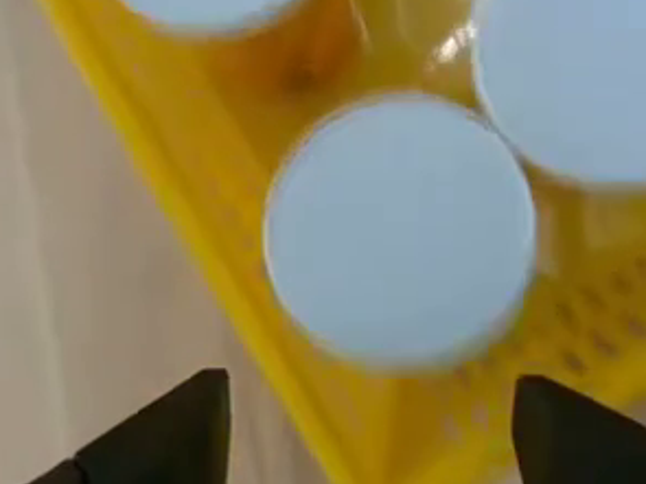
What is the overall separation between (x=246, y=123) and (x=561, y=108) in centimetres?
9.3

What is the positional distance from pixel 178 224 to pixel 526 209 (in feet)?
0.20

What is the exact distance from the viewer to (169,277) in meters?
0.19

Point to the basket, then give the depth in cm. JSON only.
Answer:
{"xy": [384, 454], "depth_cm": 13.4}

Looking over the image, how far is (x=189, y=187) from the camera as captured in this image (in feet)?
0.45

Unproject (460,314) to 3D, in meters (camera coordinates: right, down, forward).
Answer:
(0.022, 0.012, 0.114)

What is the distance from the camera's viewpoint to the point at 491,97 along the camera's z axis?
11.3 centimetres

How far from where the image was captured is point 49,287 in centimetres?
19.7

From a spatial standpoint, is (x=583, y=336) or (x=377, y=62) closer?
(x=583, y=336)

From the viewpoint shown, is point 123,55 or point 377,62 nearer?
point 123,55

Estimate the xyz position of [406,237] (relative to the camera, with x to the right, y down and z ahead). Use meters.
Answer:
(0.013, -0.001, 0.115)

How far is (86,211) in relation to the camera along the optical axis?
0.20 metres

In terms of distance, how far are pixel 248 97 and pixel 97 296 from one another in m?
0.07

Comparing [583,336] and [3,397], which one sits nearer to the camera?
[583,336]

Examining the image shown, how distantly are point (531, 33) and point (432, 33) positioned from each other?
0.07 m

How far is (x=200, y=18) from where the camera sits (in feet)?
0.40

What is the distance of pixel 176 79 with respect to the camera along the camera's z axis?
0.522 feet

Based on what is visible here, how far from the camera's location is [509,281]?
0.11 metres
